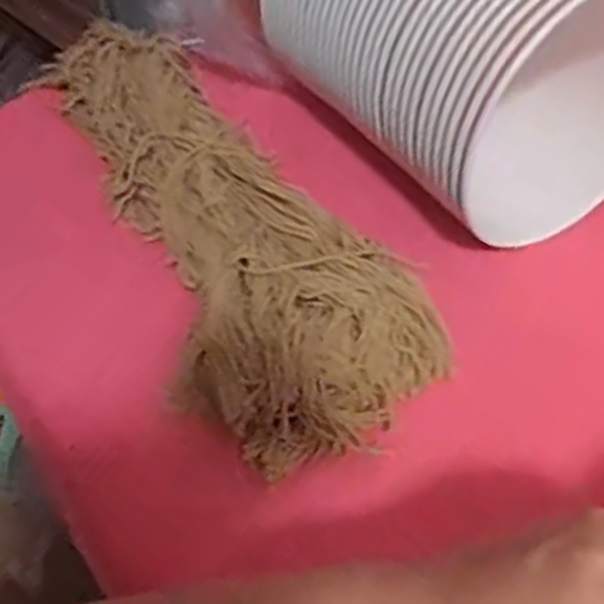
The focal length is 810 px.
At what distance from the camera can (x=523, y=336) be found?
475 millimetres

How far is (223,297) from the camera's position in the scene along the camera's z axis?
1.447 ft

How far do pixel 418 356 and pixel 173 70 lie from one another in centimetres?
27.8

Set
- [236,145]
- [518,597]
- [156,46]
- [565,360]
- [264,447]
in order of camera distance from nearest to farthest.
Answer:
[518,597]
[264,447]
[565,360]
[236,145]
[156,46]

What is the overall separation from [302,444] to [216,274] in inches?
4.38

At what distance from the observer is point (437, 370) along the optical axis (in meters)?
0.436

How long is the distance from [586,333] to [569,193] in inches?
3.62

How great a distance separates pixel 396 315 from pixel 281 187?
11.1 centimetres

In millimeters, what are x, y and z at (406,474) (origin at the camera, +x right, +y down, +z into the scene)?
(55, 91, 424)

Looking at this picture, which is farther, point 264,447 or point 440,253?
point 440,253

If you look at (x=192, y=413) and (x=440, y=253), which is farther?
(x=440, y=253)

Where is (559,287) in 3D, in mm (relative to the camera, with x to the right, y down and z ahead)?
(159, -9, 498)

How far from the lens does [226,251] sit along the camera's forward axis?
1.492ft

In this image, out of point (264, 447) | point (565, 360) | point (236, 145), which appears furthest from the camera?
point (236, 145)

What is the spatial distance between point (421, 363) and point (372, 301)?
43 mm

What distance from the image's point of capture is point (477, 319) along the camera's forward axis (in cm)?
47.4

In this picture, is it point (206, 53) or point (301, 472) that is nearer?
point (301, 472)

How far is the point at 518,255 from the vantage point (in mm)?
510

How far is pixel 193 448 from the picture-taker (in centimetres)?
43.3

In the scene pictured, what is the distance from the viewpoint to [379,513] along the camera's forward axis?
42.3cm

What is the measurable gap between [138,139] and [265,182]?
0.107m

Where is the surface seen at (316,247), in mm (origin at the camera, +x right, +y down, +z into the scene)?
(8, -30, 454)

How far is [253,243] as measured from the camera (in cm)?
45.2
